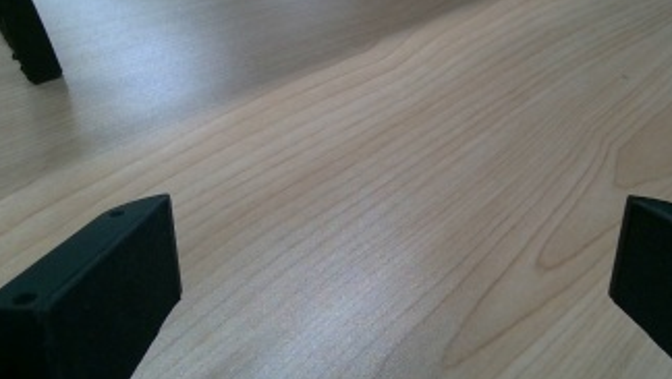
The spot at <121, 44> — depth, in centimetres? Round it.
about 23 centimeters
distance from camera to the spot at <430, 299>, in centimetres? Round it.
about 15 centimeters
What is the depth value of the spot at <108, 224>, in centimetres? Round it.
about 8 centimeters
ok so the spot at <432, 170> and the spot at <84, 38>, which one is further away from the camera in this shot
the spot at <84, 38>
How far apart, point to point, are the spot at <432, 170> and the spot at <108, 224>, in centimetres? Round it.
about 13 centimeters
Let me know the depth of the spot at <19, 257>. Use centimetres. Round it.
about 15 centimeters
